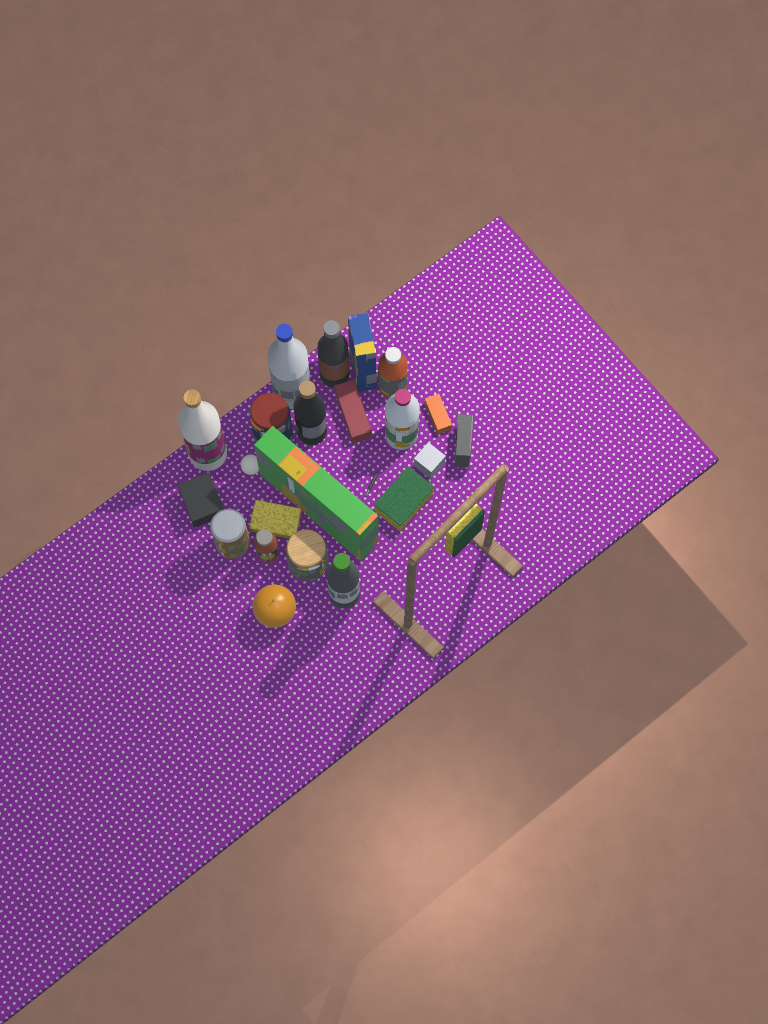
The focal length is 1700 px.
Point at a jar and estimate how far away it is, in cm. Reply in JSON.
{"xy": [270, 416], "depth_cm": 322.3}
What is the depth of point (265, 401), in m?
3.232
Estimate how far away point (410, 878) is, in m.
3.755
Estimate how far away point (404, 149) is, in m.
4.293
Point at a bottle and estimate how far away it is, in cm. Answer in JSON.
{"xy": [266, 546], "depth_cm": 320.7}
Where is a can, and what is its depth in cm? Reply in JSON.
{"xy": [230, 533], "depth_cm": 318.1}
